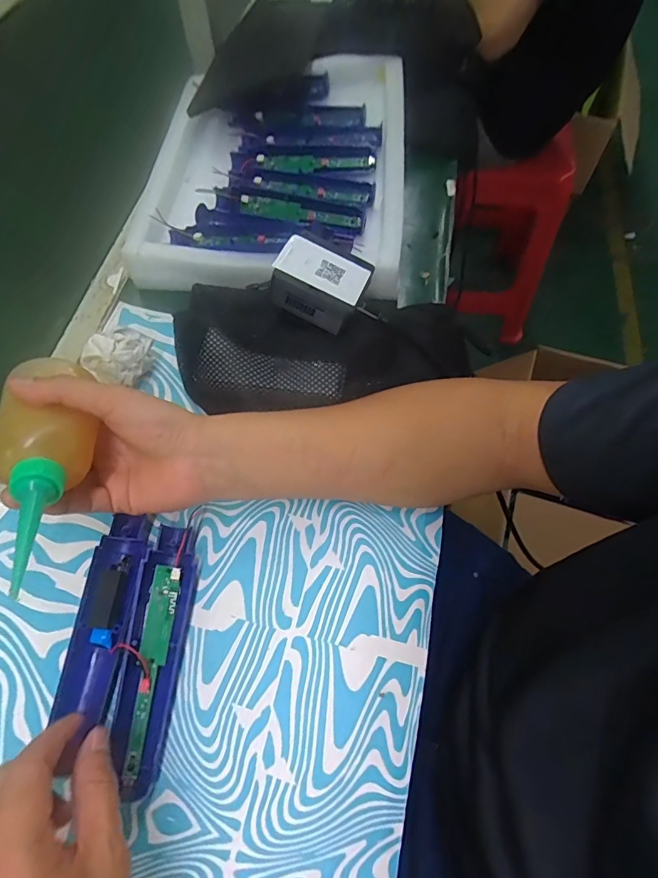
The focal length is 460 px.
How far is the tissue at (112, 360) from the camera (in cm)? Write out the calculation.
Opposite edges: (79, 357), (154, 357)
True size ≈ 7.1 cm
Size in the image = 154 - 79 = 75 px
Depth = focal length · true size / size in the image = 460 · 7.1 / 75 = 43.5 cm
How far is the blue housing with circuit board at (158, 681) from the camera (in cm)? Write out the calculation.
Opposite edges: (180, 528), (124, 803)
True size ≈ 20.4 cm
Size in the image = √((180 - 124)² + (803 - 528)²) = 281 px
Depth = focal length · true size / size in the image = 460 · 20.4 / 281 = 33.4 cm
